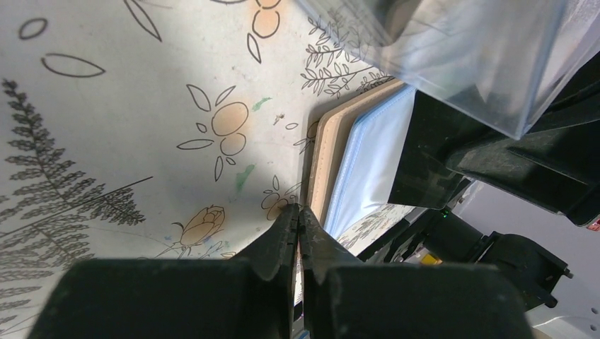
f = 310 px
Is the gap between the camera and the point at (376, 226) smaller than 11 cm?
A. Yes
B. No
B. No
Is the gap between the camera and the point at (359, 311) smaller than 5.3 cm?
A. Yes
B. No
A. Yes
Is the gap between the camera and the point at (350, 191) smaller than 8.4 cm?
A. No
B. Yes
A. No
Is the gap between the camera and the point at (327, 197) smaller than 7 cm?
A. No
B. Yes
A. No
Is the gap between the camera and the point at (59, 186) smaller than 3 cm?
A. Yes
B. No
B. No
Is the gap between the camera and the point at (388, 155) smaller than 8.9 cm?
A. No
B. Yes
A. No
